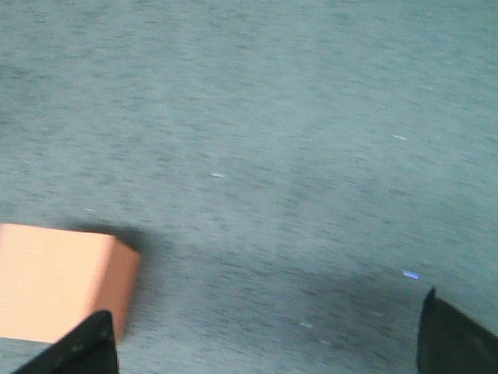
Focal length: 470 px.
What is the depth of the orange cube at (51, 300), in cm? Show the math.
Physical size ≈ 5.8 cm
Opposite edges: (47, 341), (60, 230)
Size in the image = √((60 − 47)² + (341 − 230)²) = 112 px
Distance from the camera = focal length × physical size / size in the image = 470 × 5.8 / 112 = 24.3 cm
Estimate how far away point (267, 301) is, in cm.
30.7
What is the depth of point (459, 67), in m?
0.360
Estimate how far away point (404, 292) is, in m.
0.309
